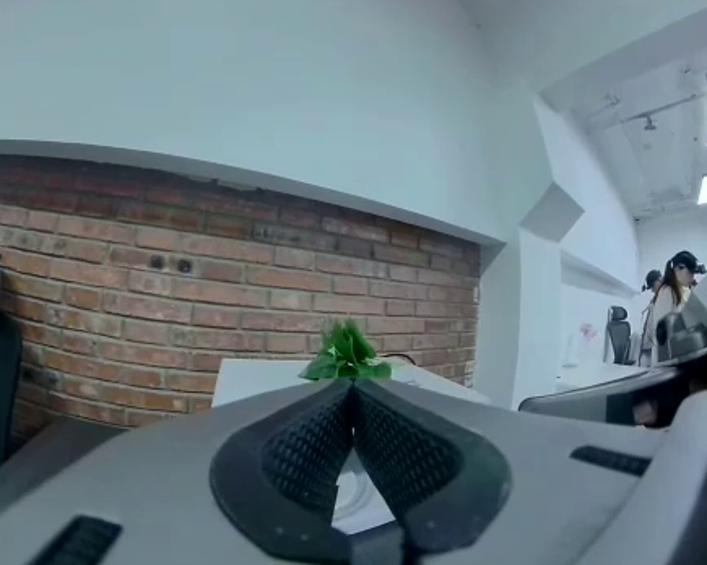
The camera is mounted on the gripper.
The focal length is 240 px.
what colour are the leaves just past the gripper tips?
bright green
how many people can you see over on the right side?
there are two people in the background on the right.
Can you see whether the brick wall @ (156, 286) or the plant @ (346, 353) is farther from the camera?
The brick wall
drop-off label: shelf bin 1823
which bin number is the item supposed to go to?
it should go to bin 1823.
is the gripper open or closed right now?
the gripper is closed, with its tips together.
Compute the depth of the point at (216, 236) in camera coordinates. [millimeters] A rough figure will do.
557mm
